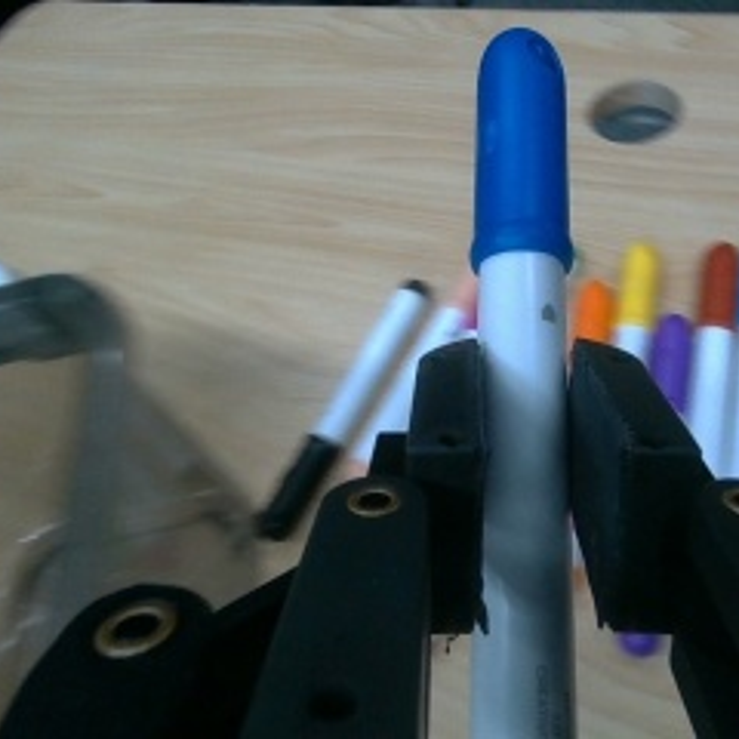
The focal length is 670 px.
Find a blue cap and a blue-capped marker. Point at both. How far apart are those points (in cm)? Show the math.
Blue cap: at (518, 81), depth ≈ 13.0 cm
Blue-capped marker: at (518, 238), depth ≈ 11.2 cm
Gap across the image ≈ 3.4 cm
Depth gap = 13.0 - 11.2 = 1.8 cm
Total distance = √(gap across the image² + depth gap²) = √(3.4² + 1.8²) = 3.8 cm
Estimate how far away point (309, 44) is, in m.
0.46
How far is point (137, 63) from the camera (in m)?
0.50
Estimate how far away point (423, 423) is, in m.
0.08
